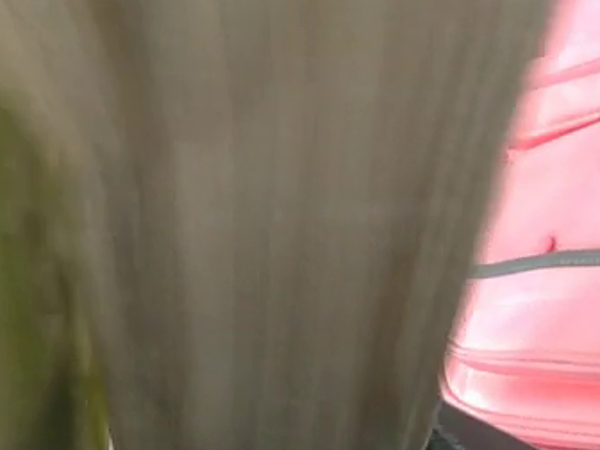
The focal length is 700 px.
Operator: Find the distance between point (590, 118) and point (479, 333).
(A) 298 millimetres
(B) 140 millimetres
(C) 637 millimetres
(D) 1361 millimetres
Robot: B
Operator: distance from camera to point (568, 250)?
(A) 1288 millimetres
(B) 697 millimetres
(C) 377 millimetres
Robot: C
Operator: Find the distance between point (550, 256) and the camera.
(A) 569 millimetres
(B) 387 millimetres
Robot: B
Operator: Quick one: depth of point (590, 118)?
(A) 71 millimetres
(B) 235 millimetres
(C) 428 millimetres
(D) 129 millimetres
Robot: C
